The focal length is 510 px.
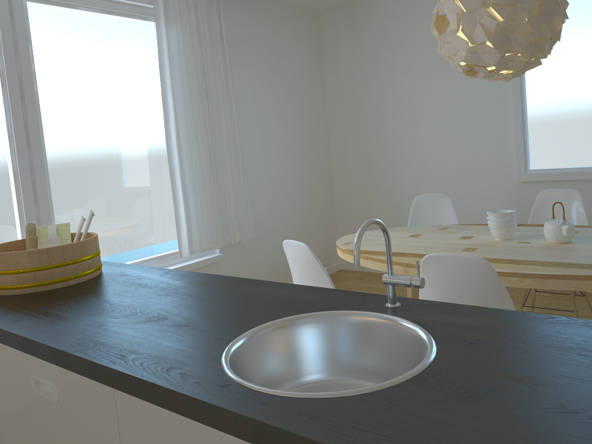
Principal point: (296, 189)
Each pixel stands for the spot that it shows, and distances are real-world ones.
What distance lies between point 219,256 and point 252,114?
4.22 feet

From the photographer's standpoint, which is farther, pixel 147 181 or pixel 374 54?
pixel 374 54

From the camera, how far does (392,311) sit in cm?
114

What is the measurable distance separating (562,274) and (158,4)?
3.14 metres

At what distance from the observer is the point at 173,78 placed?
381 cm

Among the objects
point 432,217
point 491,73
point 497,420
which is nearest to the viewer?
point 497,420

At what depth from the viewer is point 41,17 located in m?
3.19

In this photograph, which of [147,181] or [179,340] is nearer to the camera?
[179,340]

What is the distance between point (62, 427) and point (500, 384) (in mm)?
931

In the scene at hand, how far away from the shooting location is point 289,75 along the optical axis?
493 centimetres

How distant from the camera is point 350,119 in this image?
523cm

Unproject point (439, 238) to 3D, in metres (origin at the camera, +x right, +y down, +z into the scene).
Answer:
(0.86, 0.29, 3.05)

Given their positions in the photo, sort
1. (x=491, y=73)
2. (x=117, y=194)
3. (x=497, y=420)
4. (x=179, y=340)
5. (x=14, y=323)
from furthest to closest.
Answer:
(x=117, y=194) → (x=491, y=73) → (x=14, y=323) → (x=179, y=340) → (x=497, y=420)

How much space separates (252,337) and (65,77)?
9.23 feet

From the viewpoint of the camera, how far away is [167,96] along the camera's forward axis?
3.76 metres

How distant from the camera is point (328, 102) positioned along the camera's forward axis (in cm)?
538

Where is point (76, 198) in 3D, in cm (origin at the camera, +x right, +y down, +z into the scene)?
(-143, 5, 334)

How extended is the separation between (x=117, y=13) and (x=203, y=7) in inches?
27.9

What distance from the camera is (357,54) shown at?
509 cm

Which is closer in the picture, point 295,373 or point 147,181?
point 295,373

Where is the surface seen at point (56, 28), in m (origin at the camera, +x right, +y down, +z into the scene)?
(-1.52, -1.03, 3.26)

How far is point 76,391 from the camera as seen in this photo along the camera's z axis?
1.07 m

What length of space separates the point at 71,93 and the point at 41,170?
0.56 m
